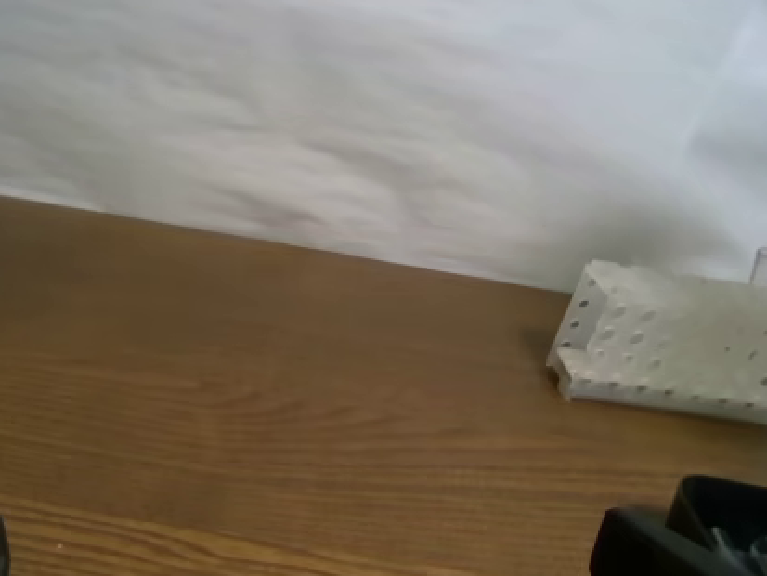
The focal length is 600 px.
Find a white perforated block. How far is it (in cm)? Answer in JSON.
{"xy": [686, 342], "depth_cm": 44.2}
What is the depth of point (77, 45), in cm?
56.7
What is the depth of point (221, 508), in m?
0.32
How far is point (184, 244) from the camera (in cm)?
60.8
